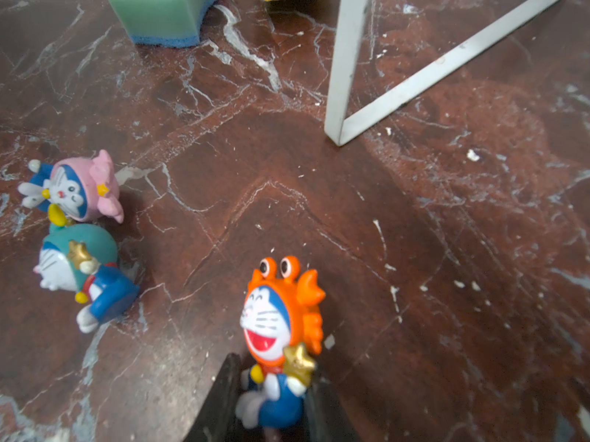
What's the camera depth reading for the point at 477,346? Answer in a sentence.
Answer: That's 104 millimeters.
Compared with the point at 542,247, is the point at 96,301 farther from the camera?
Answer: no
Work out how far the point at 542,247 is from the point at 35,214. Answer in a sentence.
Answer: It's about 255 millimeters.
Is the distance from the camera to the point at 35,214 greater than the distance to the point at 84,319?
Answer: yes
What's the camera depth reading for the point at 340,108? Tell me briefly.
Answer: Roughly 120 millimeters from the viewpoint.
distance camera the point at 478,190
Answer in a sentence.
Answer: I'd say 131 millimeters.
How much distance lies between the point at 477,346 and the point at 96,301, point to point? Answer in a sentence.
Answer: It comes to 149 millimeters.
